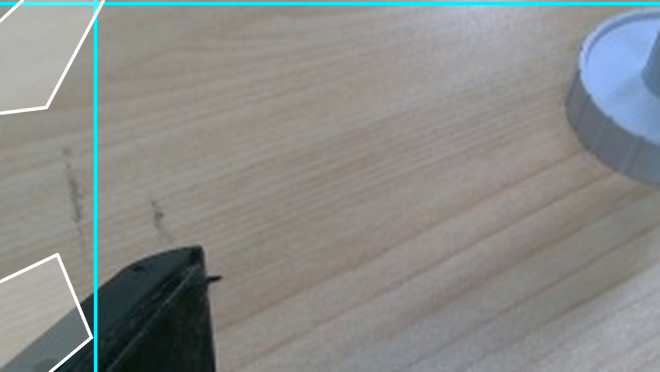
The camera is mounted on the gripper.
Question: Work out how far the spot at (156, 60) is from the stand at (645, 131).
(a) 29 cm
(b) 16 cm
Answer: (b) 16 cm

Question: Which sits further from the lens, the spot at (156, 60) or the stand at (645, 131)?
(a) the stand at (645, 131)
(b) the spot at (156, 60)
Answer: (b) the spot at (156, 60)

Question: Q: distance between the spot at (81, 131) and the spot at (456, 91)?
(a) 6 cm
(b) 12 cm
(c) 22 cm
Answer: (b) 12 cm

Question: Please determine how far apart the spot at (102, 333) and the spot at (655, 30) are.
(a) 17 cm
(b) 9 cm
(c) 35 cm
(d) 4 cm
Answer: (a) 17 cm

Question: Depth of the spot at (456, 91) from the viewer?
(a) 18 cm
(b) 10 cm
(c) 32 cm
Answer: (a) 18 cm

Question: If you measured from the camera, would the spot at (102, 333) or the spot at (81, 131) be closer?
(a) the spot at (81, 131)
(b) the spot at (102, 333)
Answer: (b) the spot at (102, 333)

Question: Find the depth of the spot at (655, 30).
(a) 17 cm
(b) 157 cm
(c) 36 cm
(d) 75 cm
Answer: (a) 17 cm

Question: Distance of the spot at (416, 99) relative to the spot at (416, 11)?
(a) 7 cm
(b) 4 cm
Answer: (b) 4 cm

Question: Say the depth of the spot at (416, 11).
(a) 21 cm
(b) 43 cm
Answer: (a) 21 cm

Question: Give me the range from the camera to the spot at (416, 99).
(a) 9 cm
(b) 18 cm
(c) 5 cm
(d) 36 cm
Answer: (b) 18 cm

